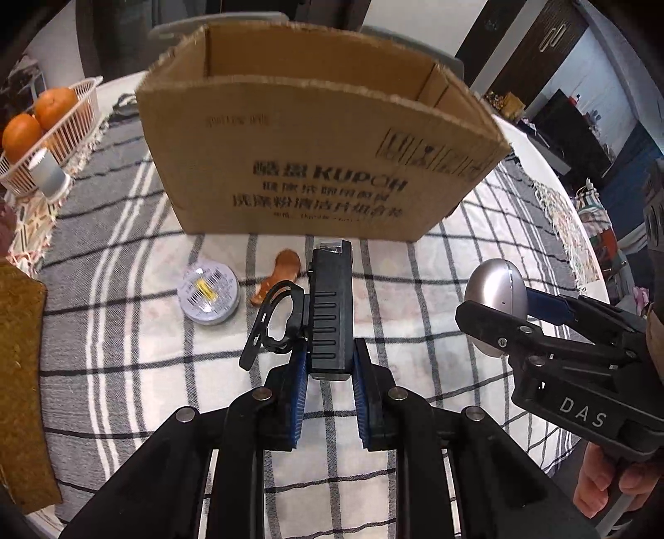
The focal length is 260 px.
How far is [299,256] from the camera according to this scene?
0.736 feet

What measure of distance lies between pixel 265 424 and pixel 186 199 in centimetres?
16.2

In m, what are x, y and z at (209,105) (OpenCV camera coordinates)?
(-0.058, -0.086, 0.092)

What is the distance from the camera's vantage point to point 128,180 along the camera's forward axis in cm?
21.0

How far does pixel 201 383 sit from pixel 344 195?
177 mm

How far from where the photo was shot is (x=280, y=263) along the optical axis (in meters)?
0.207

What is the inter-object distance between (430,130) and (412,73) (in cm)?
15.3

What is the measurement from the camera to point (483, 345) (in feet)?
0.427

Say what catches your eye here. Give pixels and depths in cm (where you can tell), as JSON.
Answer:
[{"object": "white basket", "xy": [75, 124]}, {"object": "round clear tin", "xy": [208, 294]}, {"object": "silver case", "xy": [495, 298], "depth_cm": 12.7}, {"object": "black bike light", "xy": [330, 307], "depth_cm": 11.5}, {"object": "open cardboard box", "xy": [315, 136], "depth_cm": 12.2}, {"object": "brown mat", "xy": [20, 394]}]

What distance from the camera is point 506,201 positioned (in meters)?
0.352

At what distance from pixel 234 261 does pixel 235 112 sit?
132 millimetres

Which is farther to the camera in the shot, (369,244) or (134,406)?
(369,244)

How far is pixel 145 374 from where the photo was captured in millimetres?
156

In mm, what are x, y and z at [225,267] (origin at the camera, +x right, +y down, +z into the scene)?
(-81, -11, 186)

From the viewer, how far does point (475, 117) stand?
152mm

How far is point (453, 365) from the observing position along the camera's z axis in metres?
0.219

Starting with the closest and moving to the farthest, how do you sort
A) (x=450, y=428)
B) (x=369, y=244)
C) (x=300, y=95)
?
(x=450, y=428) < (x=300, y=95) < (x=369, y=244)

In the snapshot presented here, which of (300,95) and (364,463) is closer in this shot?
(300,95)
